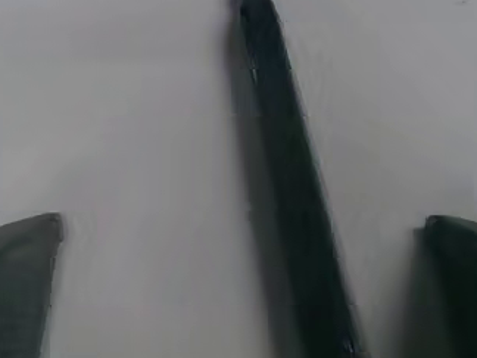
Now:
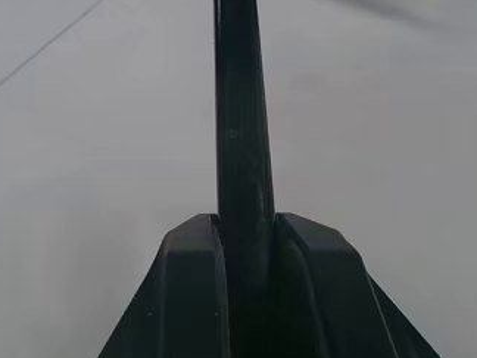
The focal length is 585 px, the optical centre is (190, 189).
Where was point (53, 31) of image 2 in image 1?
out of view
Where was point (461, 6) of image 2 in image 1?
out of view
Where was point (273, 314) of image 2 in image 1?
moved
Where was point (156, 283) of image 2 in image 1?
on the gripper
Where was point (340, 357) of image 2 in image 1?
on the gripper
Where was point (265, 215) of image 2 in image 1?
on the gripper
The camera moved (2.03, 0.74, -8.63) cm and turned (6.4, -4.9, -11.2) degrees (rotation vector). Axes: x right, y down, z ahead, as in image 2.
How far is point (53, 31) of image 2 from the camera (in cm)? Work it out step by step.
In image 1: out of view, so can't triangulate
Depth ~ 27.5 cm
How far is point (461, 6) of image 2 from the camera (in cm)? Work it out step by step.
In image 1: out of view, so can't triangulate
Depth ~ 23.3 cm
